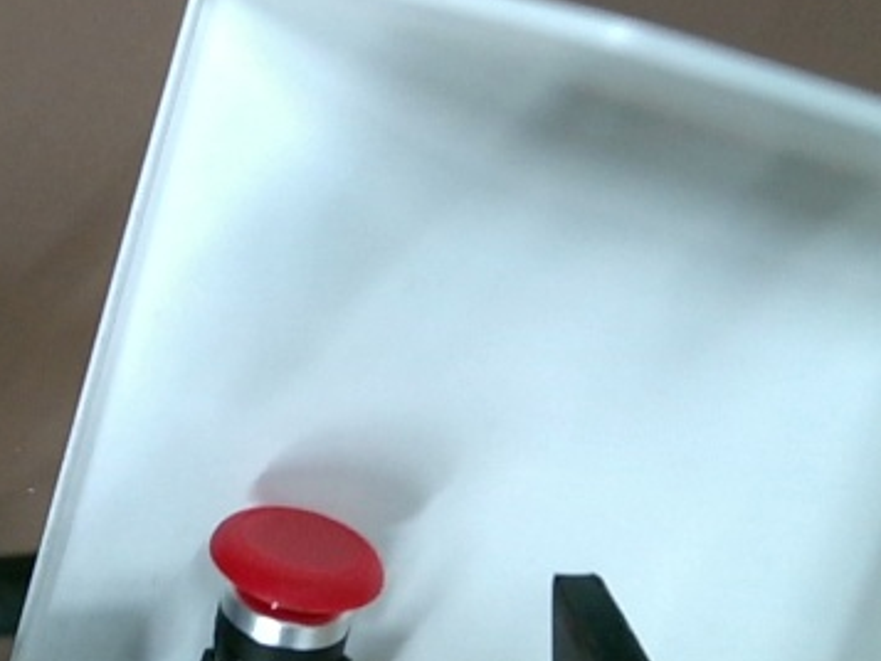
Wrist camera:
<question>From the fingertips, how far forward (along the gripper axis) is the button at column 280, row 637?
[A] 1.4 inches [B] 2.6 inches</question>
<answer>[A]</answer>
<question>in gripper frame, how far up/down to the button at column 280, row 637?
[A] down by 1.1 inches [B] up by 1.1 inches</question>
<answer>[A]</answer>
